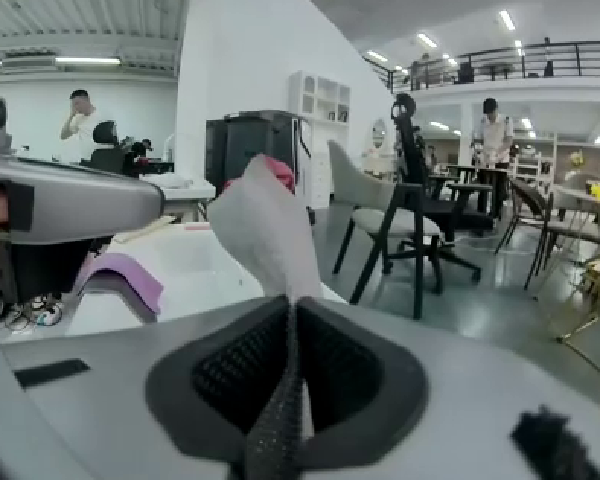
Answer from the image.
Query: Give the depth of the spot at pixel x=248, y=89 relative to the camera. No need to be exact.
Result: 8 feet.
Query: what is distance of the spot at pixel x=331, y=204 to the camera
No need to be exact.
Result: 11 feet.
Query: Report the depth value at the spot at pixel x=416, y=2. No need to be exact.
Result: 12 feet.
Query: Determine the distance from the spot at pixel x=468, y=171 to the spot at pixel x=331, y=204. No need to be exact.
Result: 6 feet.
